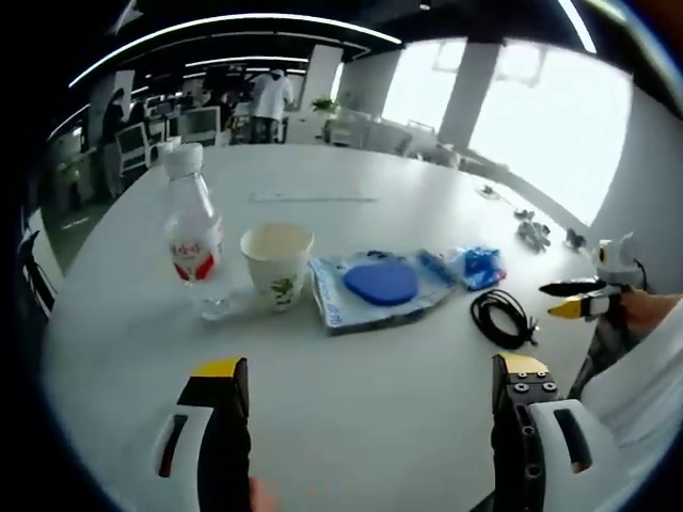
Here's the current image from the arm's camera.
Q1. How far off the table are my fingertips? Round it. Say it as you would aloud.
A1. Ten centimetres

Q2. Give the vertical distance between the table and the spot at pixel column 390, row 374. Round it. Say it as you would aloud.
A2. Zero centimetres

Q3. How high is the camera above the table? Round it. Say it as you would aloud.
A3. Twenty-one centimetres

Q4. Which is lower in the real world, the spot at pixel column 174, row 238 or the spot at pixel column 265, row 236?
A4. The spot at pixel column 265, row 236

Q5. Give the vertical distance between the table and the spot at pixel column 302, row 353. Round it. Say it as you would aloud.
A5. Zero centimetres

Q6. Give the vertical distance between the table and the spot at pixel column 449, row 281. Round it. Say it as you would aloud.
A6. Two centimetres

